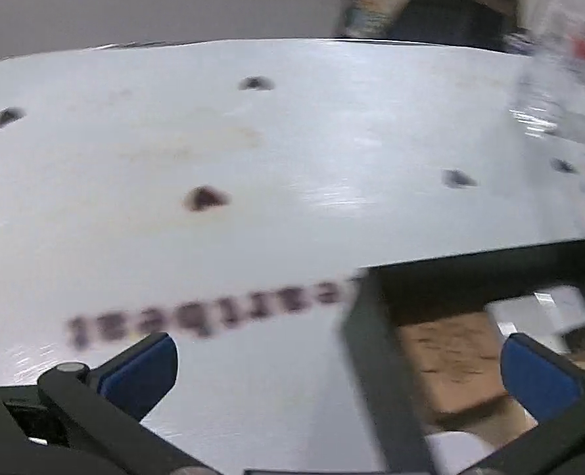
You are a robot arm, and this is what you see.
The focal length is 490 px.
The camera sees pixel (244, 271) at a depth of 34 centimetres.
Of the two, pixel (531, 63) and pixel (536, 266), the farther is pixel (531, 63).
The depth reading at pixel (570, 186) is 46 centimetres.
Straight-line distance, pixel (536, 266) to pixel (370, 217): 14 centimetres.
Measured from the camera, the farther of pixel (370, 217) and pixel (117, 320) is pixel (370, 217).
